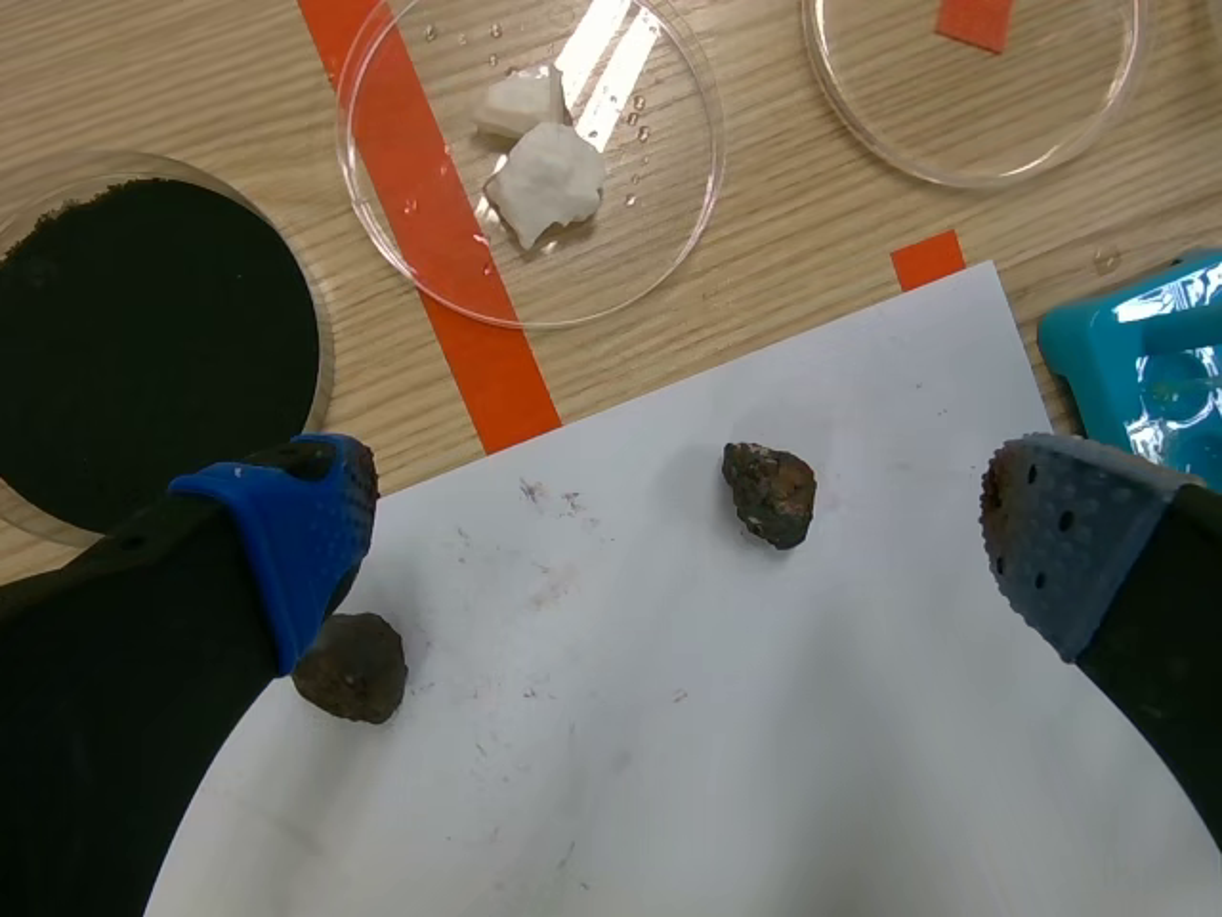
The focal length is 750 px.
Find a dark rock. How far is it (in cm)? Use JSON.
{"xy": [768, 493], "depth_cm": 17.3}
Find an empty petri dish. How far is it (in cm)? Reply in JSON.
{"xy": [974, 86], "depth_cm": 19.9}
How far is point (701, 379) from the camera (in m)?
0.19
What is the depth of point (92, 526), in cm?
17.4
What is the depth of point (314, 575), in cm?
9.7
